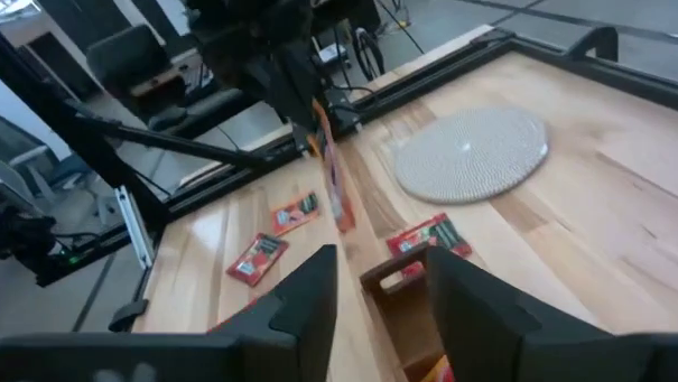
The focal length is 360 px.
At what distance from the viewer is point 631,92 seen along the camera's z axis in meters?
0.433

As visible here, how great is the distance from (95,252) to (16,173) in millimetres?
2847

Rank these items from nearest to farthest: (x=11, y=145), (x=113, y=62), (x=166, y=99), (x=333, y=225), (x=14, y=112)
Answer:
1. (x=113, y=62)
2. (x=166, y=99)
3. (x=333, y=225)
4. (x=11, y=145)
5. (x=14, y=112)

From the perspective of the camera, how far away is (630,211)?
1.060ft

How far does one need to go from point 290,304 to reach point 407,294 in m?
0.282

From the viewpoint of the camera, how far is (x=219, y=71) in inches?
9.20

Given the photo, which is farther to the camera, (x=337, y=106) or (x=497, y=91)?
(x=337, y=106)

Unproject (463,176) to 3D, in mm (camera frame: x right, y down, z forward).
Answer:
(152, -18, 442)

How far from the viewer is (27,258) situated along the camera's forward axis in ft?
2.242

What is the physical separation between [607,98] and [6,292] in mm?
4057

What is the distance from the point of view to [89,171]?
2995 mm

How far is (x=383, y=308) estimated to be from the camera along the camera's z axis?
1.091 ft

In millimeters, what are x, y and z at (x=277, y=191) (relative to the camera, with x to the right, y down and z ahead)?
(-104, 0, 619)

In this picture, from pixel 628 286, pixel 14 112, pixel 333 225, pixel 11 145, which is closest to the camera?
pixel 628 286

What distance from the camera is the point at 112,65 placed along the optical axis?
0.661 ft

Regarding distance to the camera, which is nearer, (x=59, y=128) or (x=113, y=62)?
(x=113, y=62)

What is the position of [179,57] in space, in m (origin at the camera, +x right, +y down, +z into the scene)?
(-0.098, -0.082, 0.228)

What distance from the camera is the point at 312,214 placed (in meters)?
0.526

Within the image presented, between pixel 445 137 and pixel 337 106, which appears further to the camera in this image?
pixel 337 106

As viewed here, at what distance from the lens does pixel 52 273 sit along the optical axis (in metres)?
0.714

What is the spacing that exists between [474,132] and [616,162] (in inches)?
6.79

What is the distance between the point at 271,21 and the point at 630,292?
0.327 metres

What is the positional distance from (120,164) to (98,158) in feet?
0.108
